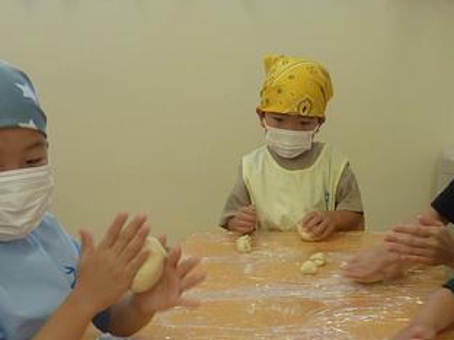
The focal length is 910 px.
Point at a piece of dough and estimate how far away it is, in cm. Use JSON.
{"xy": [150, 266], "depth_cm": 116.0}
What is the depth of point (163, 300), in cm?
118.8
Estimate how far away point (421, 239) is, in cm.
138.6
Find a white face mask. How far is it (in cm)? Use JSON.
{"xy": [3, 201], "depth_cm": 110.2}
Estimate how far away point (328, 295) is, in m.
1.32
